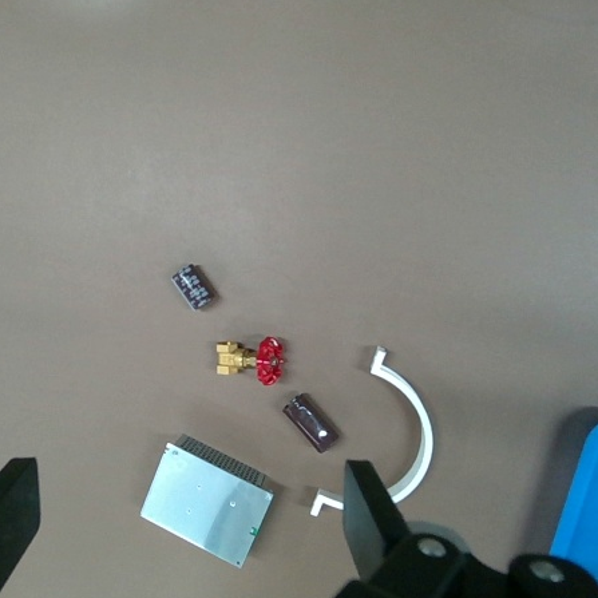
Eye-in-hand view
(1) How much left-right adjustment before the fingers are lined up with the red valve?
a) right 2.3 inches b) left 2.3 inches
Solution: a
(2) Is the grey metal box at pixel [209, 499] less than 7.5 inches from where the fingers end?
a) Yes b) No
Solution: b
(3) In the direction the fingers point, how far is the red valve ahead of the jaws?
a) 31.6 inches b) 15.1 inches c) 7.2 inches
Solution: b
